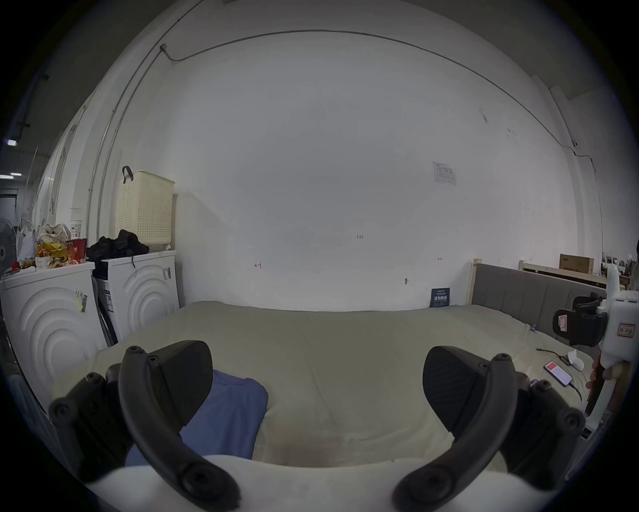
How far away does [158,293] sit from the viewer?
0.843 m

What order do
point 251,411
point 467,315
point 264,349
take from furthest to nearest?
point 467,315
point 264,349
point 251,411

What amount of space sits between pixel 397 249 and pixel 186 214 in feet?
4.905

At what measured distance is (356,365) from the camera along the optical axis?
0.573 m

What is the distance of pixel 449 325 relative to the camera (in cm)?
81.5

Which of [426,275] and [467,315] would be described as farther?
[426,275]

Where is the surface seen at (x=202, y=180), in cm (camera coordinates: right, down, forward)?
(-84.2, -54.4, 111.1)

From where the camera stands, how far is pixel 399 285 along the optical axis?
116.9cm

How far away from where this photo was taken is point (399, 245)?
3.781 feet

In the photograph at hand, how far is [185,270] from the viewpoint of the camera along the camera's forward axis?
1.161 metres

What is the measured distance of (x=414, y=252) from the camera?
1.156m

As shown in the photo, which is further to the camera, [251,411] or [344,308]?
[344,308]

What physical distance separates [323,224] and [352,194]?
10.46 inches

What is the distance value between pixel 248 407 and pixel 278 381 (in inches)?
5.22

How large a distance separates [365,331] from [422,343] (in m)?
0.278

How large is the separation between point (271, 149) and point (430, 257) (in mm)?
1306

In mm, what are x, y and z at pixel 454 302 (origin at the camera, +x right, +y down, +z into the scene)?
(1029, 348, 1181)

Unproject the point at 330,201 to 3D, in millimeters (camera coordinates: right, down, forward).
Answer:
(66, -340, 1130)

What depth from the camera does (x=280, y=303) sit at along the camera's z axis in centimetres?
117.4

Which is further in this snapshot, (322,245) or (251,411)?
(322,245)

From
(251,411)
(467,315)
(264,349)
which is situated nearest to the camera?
(251,411)

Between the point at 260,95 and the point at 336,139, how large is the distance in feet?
2.402

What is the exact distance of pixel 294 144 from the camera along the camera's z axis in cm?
109.7
